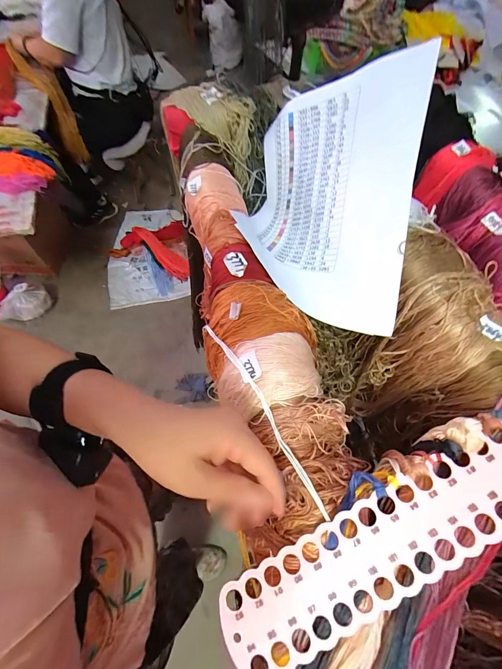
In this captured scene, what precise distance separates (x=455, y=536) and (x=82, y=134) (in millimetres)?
2054

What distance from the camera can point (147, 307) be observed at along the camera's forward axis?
1.510 m

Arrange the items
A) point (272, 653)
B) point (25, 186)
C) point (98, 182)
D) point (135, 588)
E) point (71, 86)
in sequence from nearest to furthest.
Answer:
point (272, 653) → point (135, 588) → point (25, 186) → point (71, 86) → point (98, 182)

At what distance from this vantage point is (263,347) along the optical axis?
27.5 centimetres

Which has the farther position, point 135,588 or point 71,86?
point 71,86

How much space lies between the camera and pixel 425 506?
206mm

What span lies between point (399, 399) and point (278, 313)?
16.4 centimetres

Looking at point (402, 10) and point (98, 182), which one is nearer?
point (402, 10)

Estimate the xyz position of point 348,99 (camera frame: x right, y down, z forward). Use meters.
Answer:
(0.110, -0.265, 0.337)

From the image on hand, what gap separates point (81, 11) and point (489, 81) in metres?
1.615

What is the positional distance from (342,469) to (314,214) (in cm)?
29.1

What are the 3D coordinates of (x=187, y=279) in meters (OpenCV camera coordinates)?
(-0.333, -0.290, 1.567)

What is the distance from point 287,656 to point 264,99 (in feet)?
1.834

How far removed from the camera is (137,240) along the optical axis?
161.0 cm

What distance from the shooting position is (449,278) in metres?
0.270

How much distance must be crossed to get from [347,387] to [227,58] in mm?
2543

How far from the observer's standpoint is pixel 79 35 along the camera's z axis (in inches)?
48.06

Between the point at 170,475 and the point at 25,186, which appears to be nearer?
the point at 170,475

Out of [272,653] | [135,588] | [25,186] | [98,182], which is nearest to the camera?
[272,653]

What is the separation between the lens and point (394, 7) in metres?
0.995

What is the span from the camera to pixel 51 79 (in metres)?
1.279

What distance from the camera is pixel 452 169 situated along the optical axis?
1.363ft

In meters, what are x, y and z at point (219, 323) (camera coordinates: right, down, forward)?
(-0.031, -0.011, 0.293)
